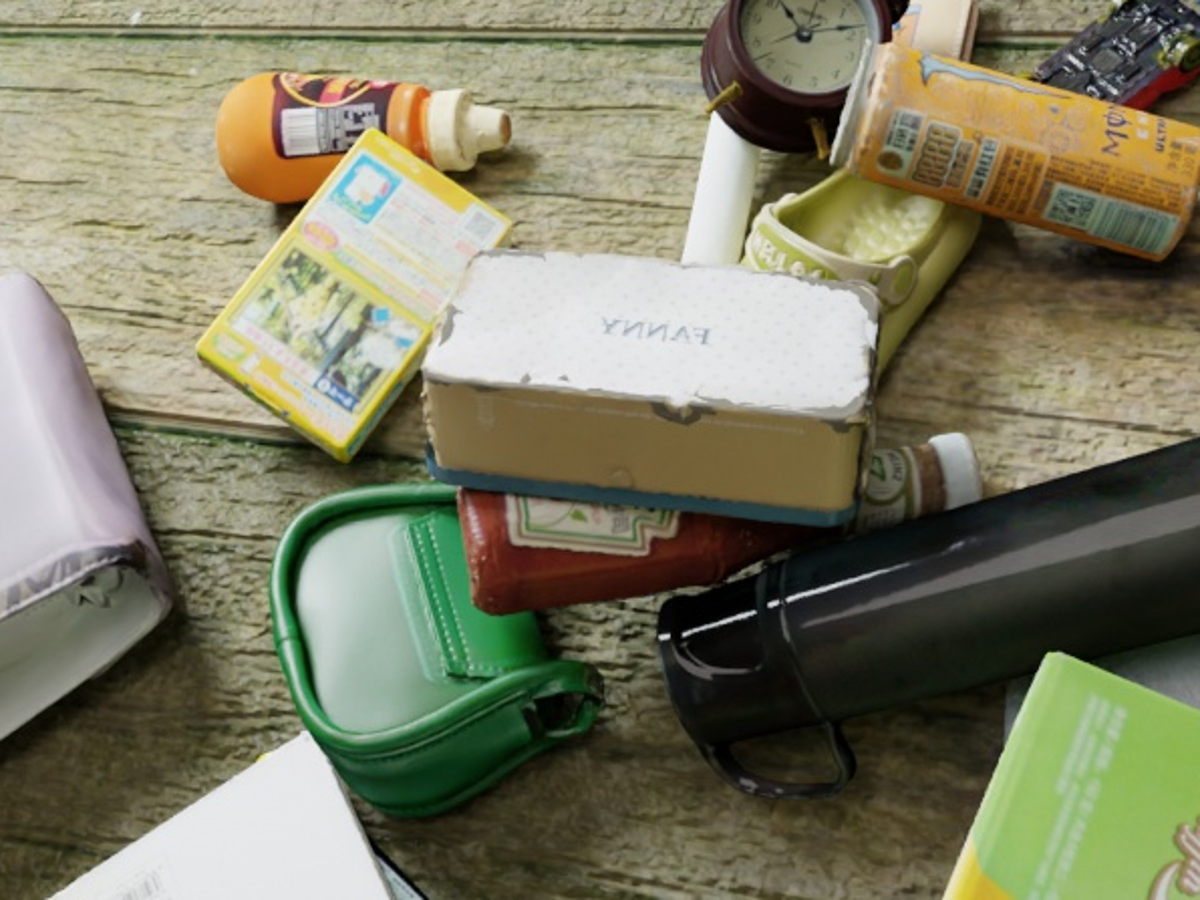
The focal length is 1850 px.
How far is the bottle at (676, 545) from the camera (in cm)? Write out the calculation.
Edges: (464, 555), (983, 492)
Actual size ≈ 20.7 cm
Apparent size = sqrt((983 - 464)^2 + (555 - 492)^2) = 523 px
Distance = focal length * actual size / apparent size = 1850 * 20.7 / 523 = 73.2 cm
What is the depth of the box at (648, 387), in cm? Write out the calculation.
Edges: (424, 358), (872, 407)
Actual size ≈ 17.1 cm
Apparent size = sqrt((872 - 424)^2 + (407 - 358)^2) = 451 px
Distance = focal length * actual size / apparent size = 1850 * 17.1 / 451 = 70.1 cm
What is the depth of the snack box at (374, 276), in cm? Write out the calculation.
Edges: (442, 172), (271, 411)
Actual size ≈ 14.0 cm
Apparent size = sqrt((442 - 271)^2 + (411 - 172)^2) = 294 px
Distance = focal length * actual size / apparent size = 1850 * 14.0 / 294 = 88.1 cm
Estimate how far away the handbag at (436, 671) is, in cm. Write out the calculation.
Edges: (309, 506), (506, 776)
Actual size ≈ 13.9 cm
Apparent size = sqrt((506 - 309)^2 + (776 - 506)^2) = 334 px
Distance = focal length * actual size / apparent size = 1850 * 13.9 / 334 = 77.0 cm
